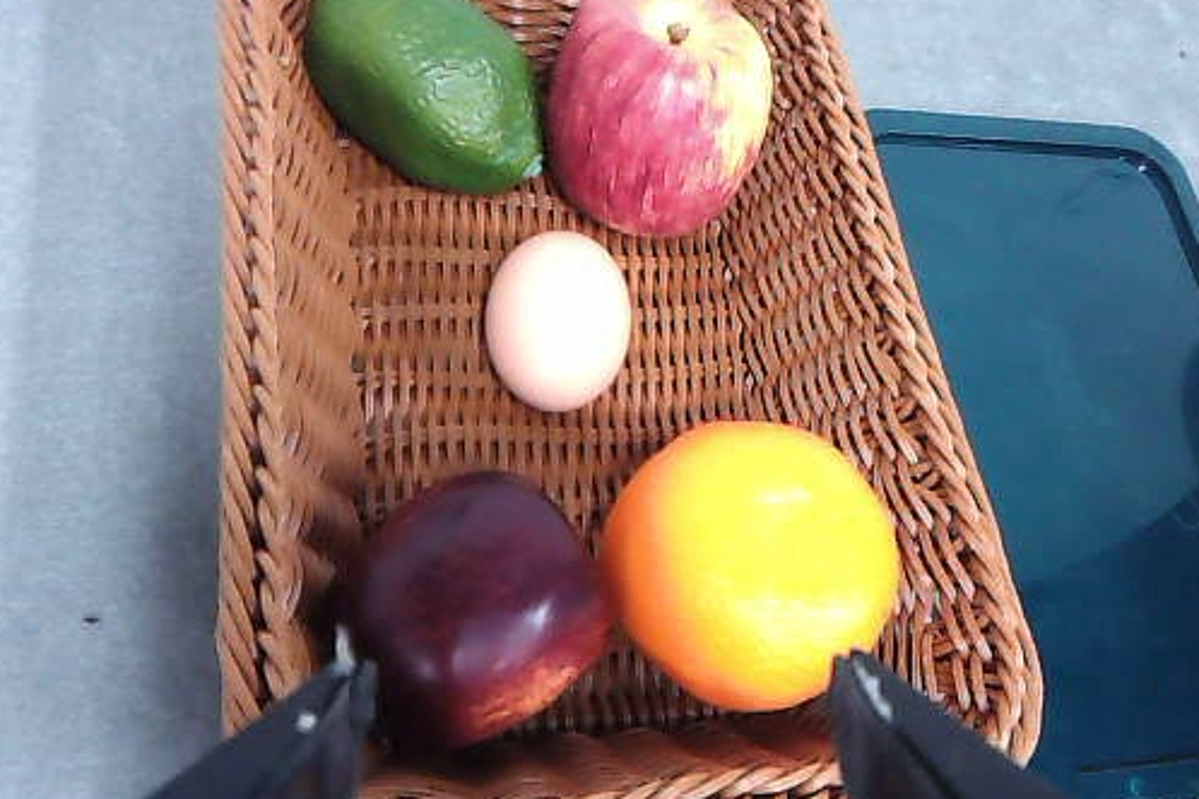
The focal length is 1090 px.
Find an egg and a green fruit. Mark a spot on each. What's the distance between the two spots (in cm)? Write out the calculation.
Egg: at (557, 318), depth ≈ 31.0 cm
Green fruit: at (420, 68), depth ≈ 32.3 cm
Difference across the image ≈ 8.6 cm
Depth difference = 32.3 - 31.0 = 1.3 cm
Total distance = √(difference across the image² + depth difference²) = √(8.6² + 1.3²) = 8.7 cm
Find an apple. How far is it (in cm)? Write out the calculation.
Location: (658, 107)
Edge pixels: (546, 84), (763, 138)
Size in the image = √((763 - 546)² + (138 - 84)²) = 224 px
Real size ≈ 6.9 cm
Distance = focal length · real size / size in the image = 1090 · 6.9 / 224 = 33.6 cm
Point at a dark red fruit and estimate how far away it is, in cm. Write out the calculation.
Location: (470, 605)
Edge pixels: (406, 503), (531, 717)
Size in the image = √((531 - 406)² + (717 - 503)²) = 248 px
Real size ≈ 5.8 cm
Distance = focal length · real size / size in the image = 1090 · 5.8 / 248 = 25.5 cm
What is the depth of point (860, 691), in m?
0.115
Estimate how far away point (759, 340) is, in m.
0.364
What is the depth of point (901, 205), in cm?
42.6
